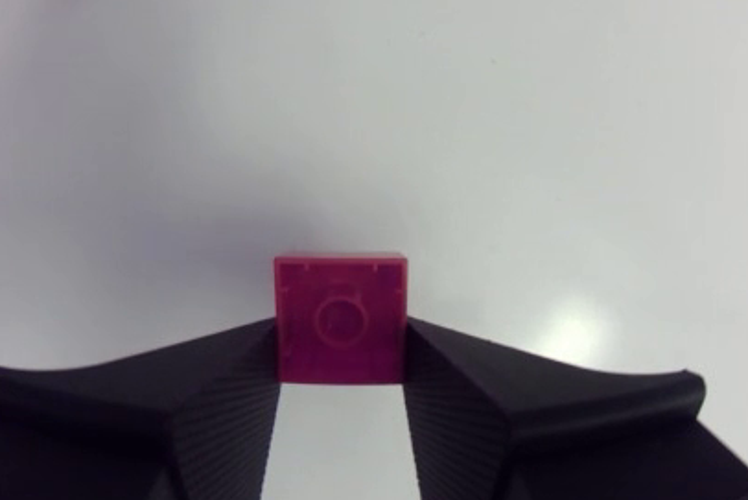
To grasp the red brick at column 343, row 316, the gripper must open about 1.2 inches.
The camera depth at the red brick at column 343, row 316 is 3.7 inches.
